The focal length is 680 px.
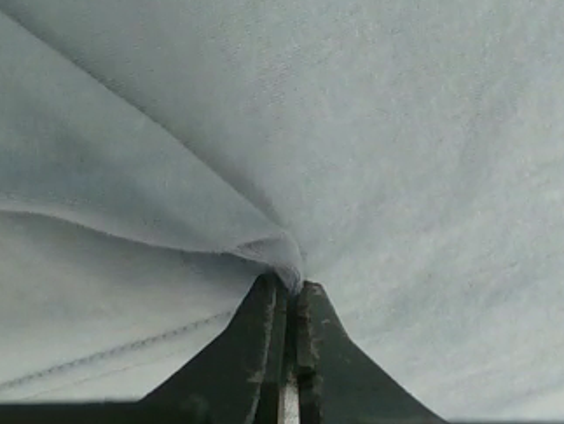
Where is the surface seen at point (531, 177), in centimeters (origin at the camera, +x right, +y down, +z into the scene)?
(5.4, -0.8, 14.6)

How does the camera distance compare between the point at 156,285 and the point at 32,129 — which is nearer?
the point at 32,129

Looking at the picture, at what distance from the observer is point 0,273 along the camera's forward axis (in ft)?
0.417

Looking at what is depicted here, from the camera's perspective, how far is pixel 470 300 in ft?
0.556

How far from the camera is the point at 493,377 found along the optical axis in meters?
0.190

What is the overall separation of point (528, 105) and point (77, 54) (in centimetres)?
8.6

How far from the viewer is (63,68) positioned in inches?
4.31

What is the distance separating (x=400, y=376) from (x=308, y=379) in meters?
0.099

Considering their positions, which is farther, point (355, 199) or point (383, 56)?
point (355, 199)

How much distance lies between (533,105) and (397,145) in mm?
28

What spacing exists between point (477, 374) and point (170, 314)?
0.094m

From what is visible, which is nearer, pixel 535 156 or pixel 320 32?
pixel 320 32

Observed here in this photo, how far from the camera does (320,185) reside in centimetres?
14.3

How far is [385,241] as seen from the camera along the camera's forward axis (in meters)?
0.155

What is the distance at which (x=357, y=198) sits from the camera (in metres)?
0.145

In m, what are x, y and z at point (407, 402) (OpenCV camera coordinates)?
(0.015, 0.023, 0.083)

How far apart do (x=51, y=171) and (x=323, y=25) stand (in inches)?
2.09

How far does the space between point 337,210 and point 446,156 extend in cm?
2.6

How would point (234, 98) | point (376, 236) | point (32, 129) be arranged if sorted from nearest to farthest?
point (32, 129) → point (234, 98) → point (376, 236)

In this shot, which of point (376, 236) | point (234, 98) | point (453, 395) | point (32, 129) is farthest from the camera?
point (453, 395)

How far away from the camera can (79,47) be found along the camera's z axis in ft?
0.395

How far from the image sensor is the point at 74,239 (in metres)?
0.125

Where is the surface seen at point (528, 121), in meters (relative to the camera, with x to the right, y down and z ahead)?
(0.050, -0.018, 0.136)
